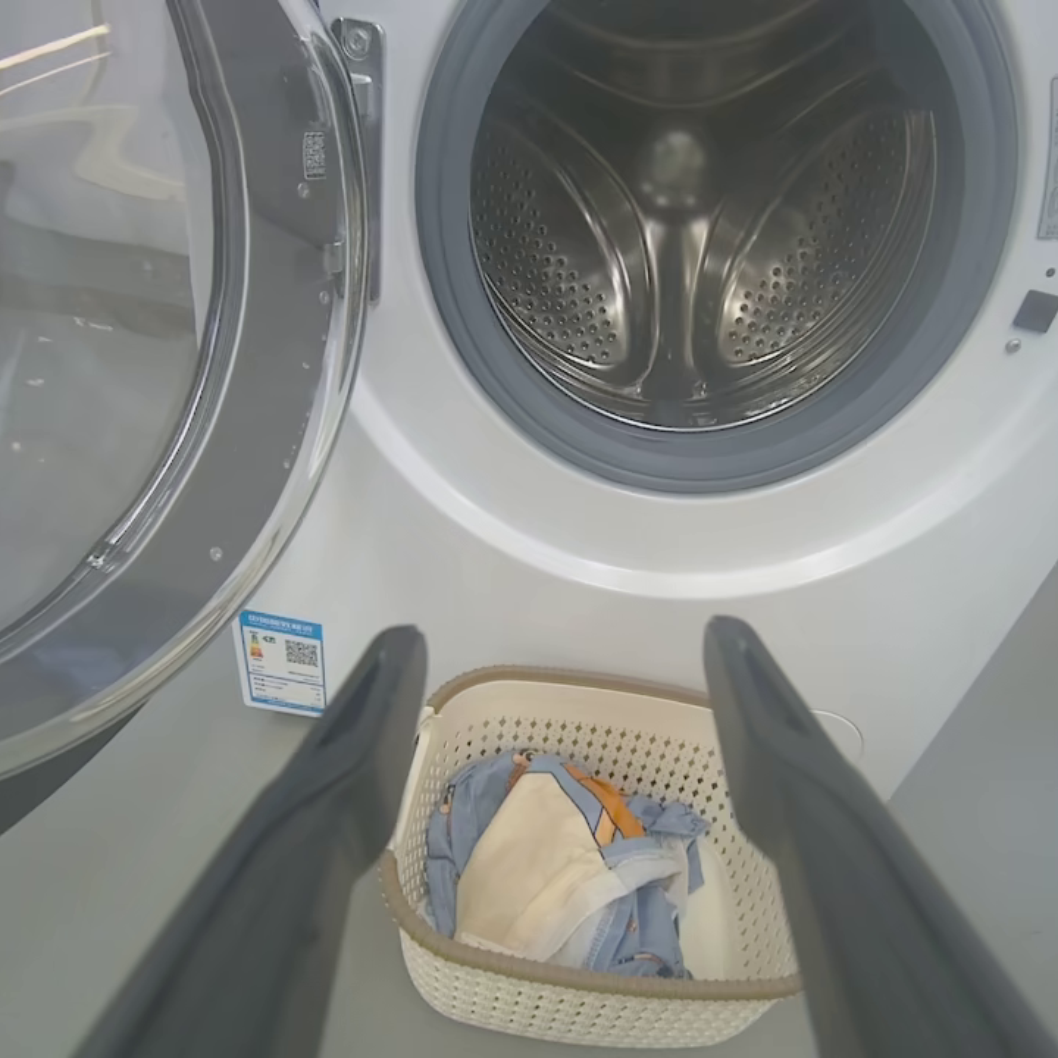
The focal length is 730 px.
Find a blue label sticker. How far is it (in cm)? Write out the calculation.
Pixel: (281, 644)
Endpoints: (239, 666), (322, 660)
Apparent span = sqrt((322 - 239)^2 + (666 - 660)^2) = 83 px
True span: about 6.8 cm
Depth = focal length * true span / apparent span = 730 * 6.8 / 83 = 59.8 cm
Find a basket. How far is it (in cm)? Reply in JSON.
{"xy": [634, 729], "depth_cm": 56.2}
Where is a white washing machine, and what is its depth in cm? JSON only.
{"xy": [666, 303], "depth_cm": 46.4}
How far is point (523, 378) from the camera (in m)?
0.45
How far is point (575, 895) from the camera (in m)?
0.44
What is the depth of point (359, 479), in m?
0.47
